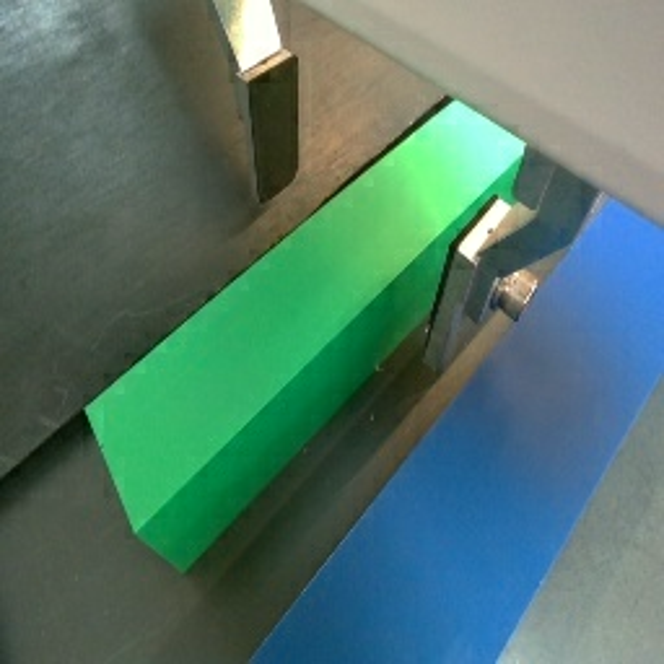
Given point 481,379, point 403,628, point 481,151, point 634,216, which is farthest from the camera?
point 481,151

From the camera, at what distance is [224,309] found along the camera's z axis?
13.4 cm

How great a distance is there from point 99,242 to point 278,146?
7.4 cm

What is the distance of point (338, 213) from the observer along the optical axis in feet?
0.50

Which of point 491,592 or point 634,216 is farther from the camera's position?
point 634,216

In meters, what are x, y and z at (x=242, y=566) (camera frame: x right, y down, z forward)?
(-0.027, 0.057, 0.134)

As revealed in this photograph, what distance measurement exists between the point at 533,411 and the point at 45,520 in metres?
0.16

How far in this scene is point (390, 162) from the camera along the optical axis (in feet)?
0.54

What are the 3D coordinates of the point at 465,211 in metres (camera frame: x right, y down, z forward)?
(0.053, -0.034, 0.151)

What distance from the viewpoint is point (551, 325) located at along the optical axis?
0.407ft

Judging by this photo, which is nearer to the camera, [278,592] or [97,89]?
[278,592]

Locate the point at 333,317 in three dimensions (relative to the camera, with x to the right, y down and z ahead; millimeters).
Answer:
(3, -4, 131)

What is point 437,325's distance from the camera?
125mm

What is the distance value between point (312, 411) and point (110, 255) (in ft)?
0.30

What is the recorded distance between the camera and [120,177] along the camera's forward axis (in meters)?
0.16

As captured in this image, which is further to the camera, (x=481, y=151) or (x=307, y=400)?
(x=481, y=151)

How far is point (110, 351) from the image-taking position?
15.7cm

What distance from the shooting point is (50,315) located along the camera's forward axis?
0.15 meters

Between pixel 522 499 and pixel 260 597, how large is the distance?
0.08 m

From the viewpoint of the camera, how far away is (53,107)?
149 mm

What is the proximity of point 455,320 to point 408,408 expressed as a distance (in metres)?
0.04

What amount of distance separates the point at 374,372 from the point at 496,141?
8.7 cm

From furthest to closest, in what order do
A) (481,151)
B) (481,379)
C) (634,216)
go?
(481,151), (634,216), (481,379)
